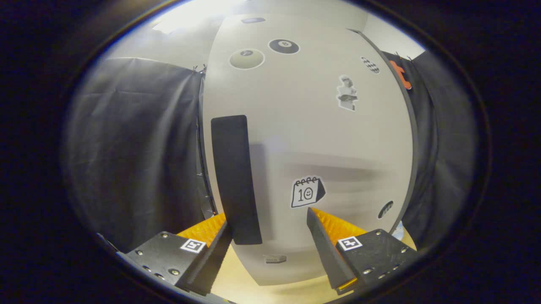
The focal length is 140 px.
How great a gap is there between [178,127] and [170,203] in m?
0.582

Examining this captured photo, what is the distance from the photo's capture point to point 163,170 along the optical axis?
0.653 m

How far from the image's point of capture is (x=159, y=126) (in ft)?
2.030

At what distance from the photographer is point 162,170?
0.644 meters

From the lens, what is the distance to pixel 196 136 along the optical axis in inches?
35.03

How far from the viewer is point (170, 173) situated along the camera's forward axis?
69.3cm

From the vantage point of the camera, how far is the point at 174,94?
0.677m

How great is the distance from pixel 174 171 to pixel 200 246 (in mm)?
887

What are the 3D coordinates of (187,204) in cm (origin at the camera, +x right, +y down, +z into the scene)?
(-60.5, 37.8, 78.2)

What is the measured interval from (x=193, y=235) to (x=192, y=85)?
1.170 metres

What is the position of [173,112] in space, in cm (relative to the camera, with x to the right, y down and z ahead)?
(-66.7, -34.5, 70.2)

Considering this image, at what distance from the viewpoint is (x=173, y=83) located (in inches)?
25.44

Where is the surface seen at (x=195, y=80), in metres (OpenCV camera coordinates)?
(-0.630, -0.710, 0.821)

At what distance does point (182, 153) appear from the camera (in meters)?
0.788

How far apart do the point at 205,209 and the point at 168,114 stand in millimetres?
829

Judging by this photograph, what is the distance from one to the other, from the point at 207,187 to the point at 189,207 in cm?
22.4

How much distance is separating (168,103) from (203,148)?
464 mm

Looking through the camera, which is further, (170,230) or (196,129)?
(196,129)

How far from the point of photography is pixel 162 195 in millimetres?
620
